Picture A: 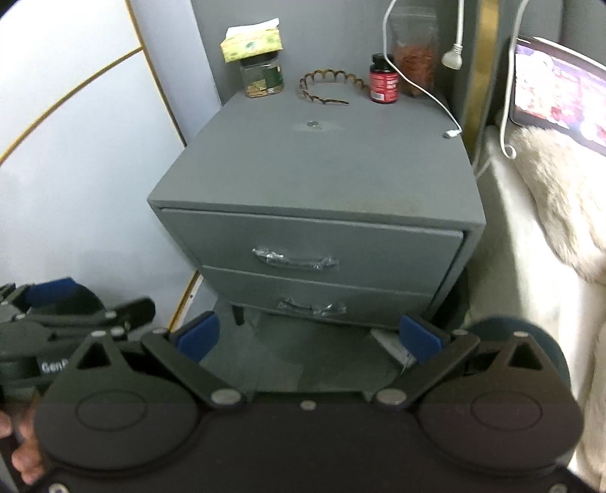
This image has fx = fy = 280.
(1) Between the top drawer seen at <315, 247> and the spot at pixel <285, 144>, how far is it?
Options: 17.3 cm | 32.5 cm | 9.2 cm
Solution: 17.3 cm
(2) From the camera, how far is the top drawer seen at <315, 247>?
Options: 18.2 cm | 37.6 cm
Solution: 37.6 cm
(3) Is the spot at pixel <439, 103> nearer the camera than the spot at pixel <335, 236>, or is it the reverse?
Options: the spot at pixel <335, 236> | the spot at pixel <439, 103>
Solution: the spot at pixel <335, 236>
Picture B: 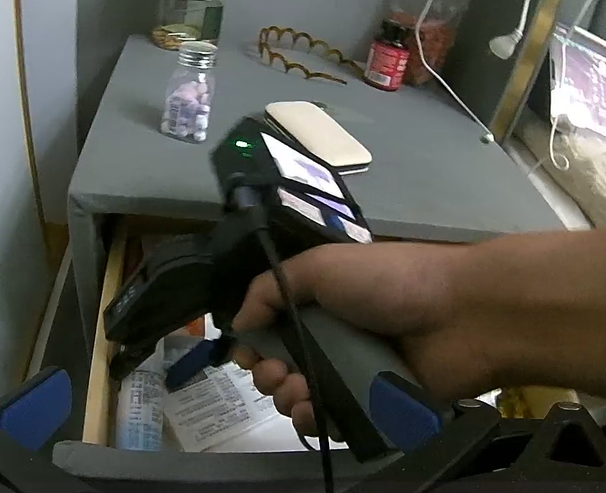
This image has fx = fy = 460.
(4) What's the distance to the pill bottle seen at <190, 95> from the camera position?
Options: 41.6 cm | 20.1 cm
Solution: 41.6 cm
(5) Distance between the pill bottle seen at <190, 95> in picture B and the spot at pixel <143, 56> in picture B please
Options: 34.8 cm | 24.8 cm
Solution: 24.8 cm
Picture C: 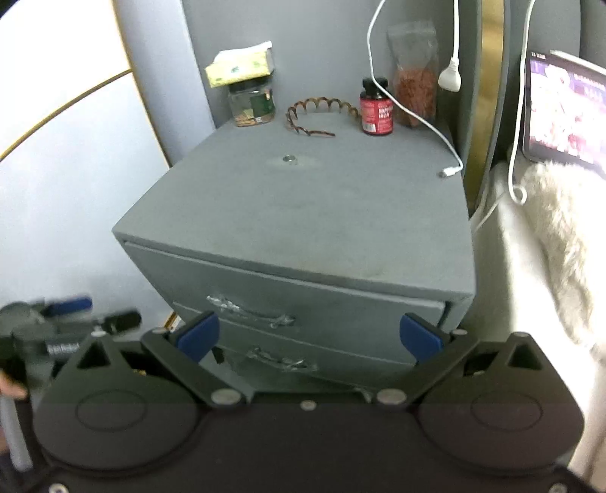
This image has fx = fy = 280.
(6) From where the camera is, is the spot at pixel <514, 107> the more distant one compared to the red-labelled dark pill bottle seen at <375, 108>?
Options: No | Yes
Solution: No
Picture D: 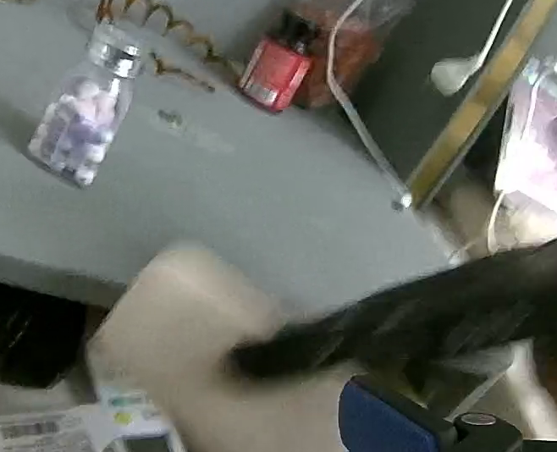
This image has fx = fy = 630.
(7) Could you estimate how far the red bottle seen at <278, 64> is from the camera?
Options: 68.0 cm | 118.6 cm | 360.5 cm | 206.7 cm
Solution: 68.0 cm
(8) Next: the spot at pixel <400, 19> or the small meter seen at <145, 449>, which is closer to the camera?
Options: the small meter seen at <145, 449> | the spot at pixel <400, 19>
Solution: the small meter seen at <145, 449>
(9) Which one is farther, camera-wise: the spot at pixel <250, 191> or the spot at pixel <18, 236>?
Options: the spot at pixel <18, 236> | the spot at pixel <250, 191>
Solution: the spot at pixel <250, 191>
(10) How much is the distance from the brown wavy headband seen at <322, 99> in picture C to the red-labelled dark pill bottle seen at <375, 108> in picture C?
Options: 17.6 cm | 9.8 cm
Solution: 17.6 cm
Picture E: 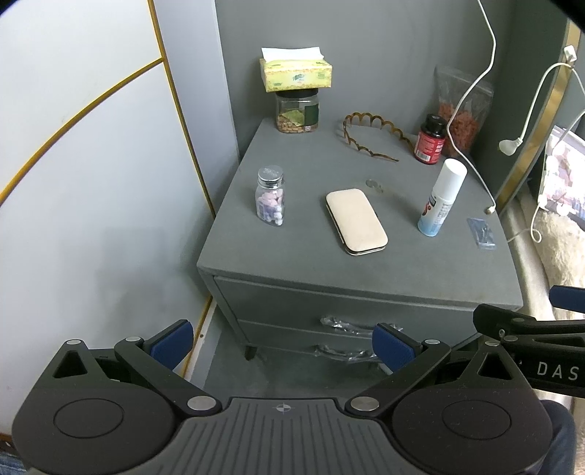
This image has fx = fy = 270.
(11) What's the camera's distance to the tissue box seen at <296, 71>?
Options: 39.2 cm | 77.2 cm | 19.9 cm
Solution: 39.2 cm
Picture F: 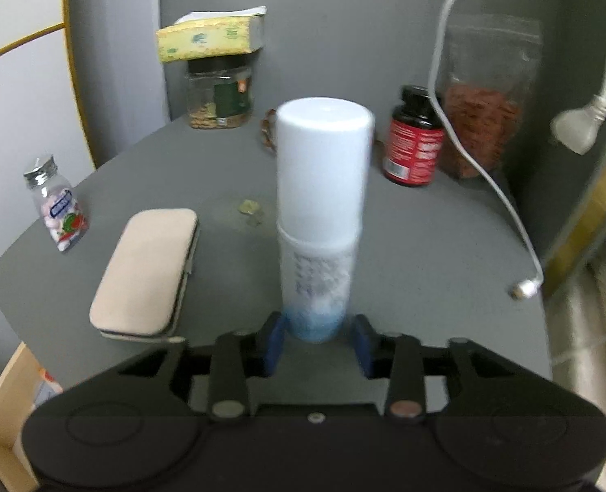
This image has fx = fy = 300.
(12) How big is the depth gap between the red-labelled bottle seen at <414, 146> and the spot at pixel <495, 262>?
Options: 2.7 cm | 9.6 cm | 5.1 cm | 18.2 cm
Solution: 5.1 cm
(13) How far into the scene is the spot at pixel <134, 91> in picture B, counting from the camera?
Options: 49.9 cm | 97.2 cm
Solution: 49.9 cm
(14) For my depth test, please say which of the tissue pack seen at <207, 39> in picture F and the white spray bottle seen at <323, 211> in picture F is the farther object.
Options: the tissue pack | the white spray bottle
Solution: the tissue pack
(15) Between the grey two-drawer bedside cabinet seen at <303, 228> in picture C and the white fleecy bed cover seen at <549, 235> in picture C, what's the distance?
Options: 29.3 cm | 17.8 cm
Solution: 29.3 cm
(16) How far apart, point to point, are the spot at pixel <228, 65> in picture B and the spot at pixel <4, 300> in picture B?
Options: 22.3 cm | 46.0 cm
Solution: 46.0 cm
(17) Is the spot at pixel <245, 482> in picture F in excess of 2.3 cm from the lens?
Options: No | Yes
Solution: Yes
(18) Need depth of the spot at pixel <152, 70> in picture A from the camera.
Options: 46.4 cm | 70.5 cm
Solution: 46.4 cm
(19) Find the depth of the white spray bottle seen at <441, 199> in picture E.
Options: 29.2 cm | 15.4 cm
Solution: 29.2 cm
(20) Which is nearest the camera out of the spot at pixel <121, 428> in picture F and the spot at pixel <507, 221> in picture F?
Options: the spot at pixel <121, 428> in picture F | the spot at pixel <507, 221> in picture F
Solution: the spot at pixel <121, 428> in picture F
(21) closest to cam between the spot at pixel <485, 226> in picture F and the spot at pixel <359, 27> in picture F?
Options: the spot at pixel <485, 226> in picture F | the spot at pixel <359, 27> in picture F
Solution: the spot at pixel <485, 226> in picture F
